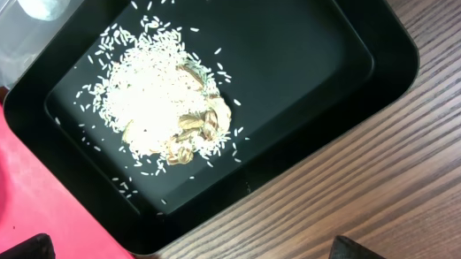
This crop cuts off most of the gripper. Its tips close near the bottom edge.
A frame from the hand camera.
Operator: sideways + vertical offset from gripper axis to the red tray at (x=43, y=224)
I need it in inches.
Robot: Left: 6.6in; down: 5.8in
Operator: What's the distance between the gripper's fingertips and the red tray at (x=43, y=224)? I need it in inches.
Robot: 11.4in
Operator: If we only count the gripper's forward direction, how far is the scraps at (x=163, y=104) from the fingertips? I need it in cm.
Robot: 16.6cm
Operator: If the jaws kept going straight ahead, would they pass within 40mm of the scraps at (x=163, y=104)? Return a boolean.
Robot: True
